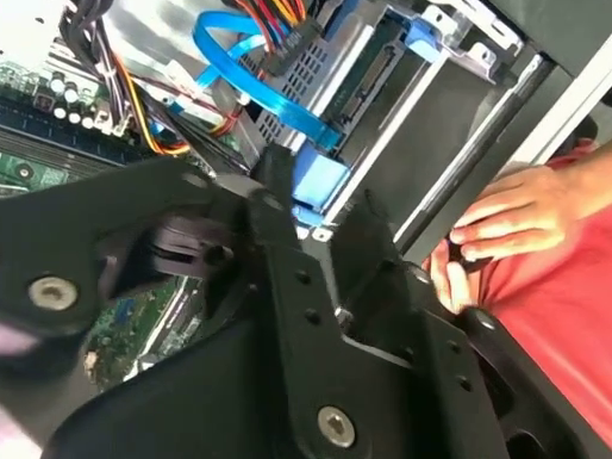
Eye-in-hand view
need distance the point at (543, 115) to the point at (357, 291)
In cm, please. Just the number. 17.7
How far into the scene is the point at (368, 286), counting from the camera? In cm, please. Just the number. 12.8
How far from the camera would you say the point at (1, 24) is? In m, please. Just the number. 0.147
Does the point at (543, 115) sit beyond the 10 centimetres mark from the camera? yes
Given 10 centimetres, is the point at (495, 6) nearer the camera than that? no
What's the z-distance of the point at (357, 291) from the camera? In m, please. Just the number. 0.130
